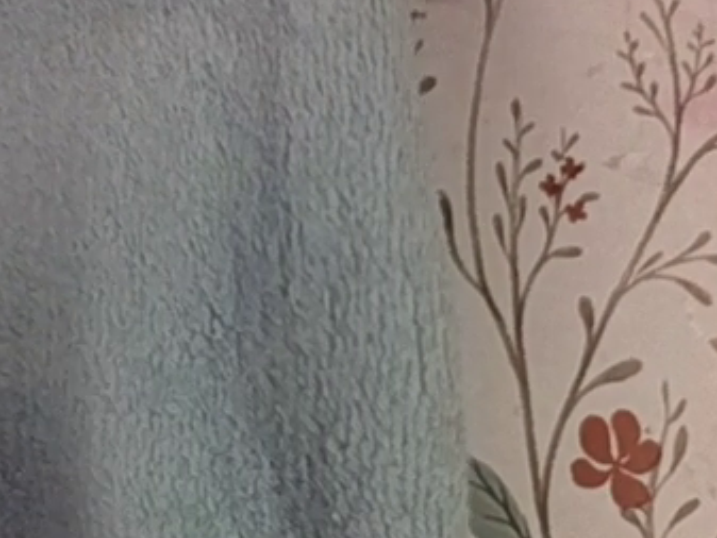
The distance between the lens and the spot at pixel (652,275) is 12 centimeters.
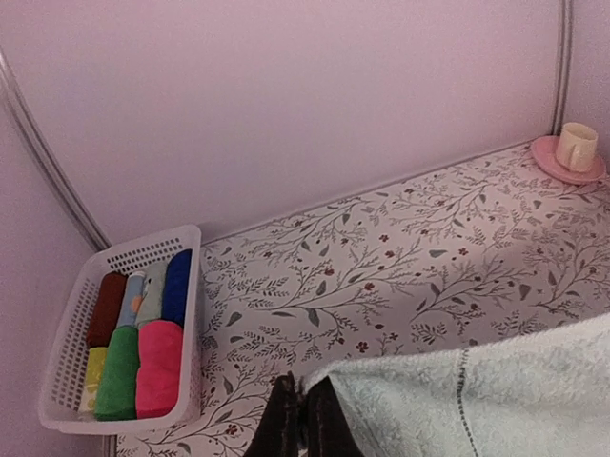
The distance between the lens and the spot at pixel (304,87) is 53 centimeters.
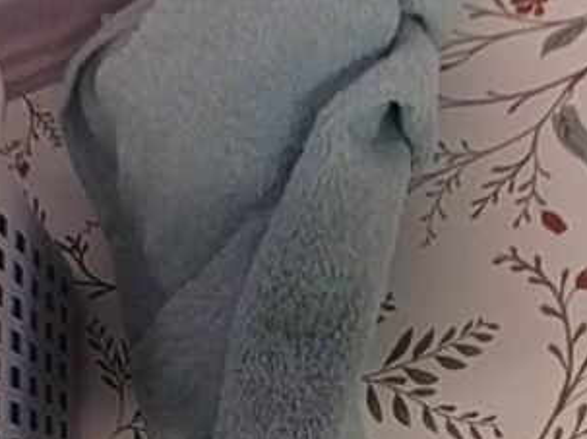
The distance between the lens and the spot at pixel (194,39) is 18 centimeters.
